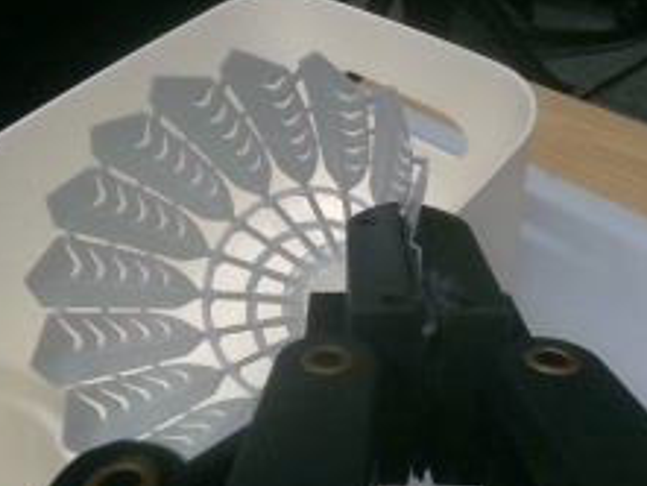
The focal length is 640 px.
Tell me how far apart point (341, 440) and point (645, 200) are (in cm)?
40.1

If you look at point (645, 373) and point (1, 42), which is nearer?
point (645, 373)

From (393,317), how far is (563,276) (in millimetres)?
300

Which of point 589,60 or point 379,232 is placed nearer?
point 379,232

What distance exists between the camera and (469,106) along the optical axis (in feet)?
0.89

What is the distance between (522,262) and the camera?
1.193 ft

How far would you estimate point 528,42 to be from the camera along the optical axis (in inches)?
58.44

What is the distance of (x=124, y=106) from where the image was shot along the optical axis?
306mm

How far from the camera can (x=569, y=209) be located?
382 millimetres

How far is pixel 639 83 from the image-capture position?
4.572 ft

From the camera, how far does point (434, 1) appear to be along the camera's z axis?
4.878ft

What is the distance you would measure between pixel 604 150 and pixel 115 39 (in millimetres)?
1016

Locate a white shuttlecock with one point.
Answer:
(203, 259)

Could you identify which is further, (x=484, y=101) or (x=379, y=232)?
(x=484, y=101)

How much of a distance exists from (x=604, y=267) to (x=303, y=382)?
1.061 feet

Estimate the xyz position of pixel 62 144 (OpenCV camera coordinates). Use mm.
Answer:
(-121, -46, 296)

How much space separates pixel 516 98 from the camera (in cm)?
24.2

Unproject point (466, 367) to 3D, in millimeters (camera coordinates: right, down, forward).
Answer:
(18, 15, 78)
